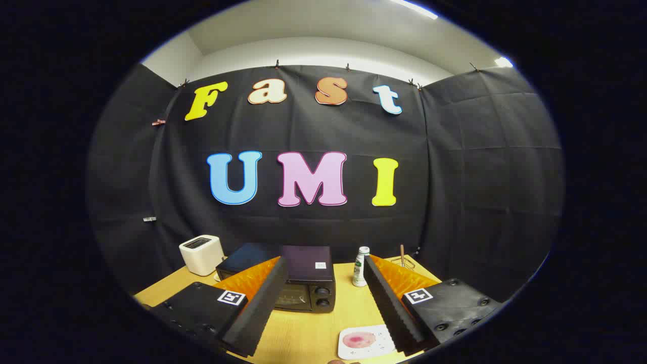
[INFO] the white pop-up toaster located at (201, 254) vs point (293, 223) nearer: white pop-up toaster located at (201, 254)
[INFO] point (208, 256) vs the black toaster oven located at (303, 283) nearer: black toaster oven located at (303, 283)
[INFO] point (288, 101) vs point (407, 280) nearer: point (407, 280)
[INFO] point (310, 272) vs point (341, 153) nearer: point (310, 272)
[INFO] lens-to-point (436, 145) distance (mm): 944
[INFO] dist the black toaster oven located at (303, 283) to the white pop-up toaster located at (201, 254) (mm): 477
